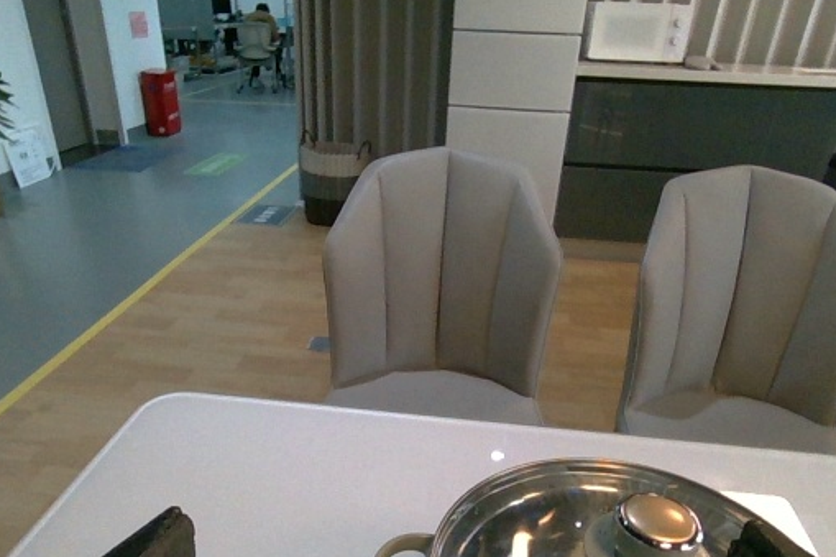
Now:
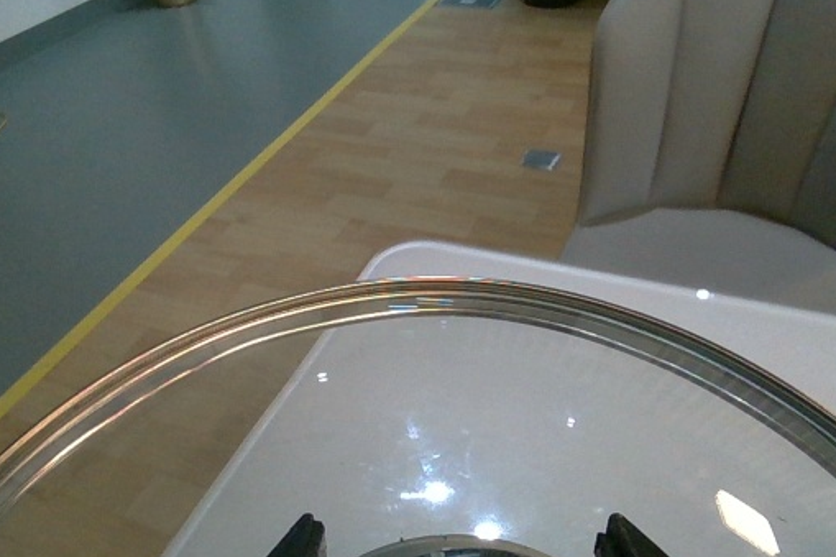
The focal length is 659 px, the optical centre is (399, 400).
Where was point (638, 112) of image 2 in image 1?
[363, 302]
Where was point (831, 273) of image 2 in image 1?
[515, 409]
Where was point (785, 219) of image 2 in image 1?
[484, 374]
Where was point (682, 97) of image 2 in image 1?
[395, 292]
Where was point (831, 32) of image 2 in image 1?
[480, 249]
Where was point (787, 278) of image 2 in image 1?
[484, 414]
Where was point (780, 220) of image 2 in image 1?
[481, 375]
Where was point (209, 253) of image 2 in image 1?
[8, 440]
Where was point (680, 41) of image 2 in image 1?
[385, 255]
